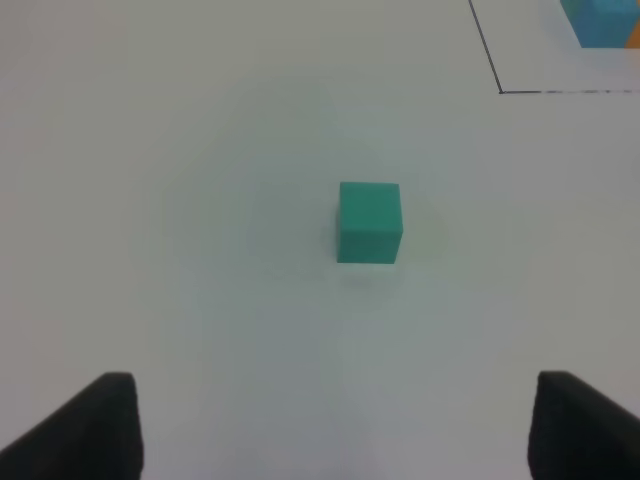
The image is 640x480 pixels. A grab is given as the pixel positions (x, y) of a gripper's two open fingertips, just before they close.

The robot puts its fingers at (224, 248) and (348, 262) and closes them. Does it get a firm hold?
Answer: No

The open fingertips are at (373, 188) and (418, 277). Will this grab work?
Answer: Yes

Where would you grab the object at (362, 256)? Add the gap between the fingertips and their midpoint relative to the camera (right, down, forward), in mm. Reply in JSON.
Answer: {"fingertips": [[321, 232], [411, 235]], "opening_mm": 60, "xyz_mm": [32, -2, 406]}

